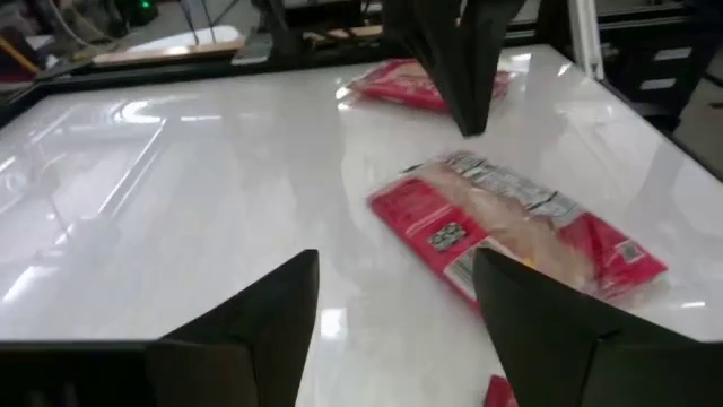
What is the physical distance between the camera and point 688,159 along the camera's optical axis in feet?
0.955

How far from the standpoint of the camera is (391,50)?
19.78 inches

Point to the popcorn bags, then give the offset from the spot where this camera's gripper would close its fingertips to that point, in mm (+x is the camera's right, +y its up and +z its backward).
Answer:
[515, 231], offset (87, 4, -124)

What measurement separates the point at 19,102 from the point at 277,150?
0.409m

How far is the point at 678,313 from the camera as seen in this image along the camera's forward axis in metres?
0.199

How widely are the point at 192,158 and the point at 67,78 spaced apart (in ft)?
1.128

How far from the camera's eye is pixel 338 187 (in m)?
0.311

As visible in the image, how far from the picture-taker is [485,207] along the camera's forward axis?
254mm

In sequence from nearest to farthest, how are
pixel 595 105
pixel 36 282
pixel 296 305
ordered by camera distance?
pixel 296 305
pixel 36 282
pixel 595 105

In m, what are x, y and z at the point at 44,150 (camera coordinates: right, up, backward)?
(-0.357, 0.063, -0.404)

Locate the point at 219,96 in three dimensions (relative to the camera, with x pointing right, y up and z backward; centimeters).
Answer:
(-18.7, 14.3, -47.1)

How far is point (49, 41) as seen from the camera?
3.577 metres

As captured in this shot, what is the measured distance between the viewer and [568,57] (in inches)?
18.14

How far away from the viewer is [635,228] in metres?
0.245

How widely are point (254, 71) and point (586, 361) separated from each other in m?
0.537

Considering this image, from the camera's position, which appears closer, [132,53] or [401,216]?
[401,216]

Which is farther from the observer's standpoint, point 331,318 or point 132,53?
point 132,53

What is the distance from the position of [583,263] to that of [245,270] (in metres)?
0.212
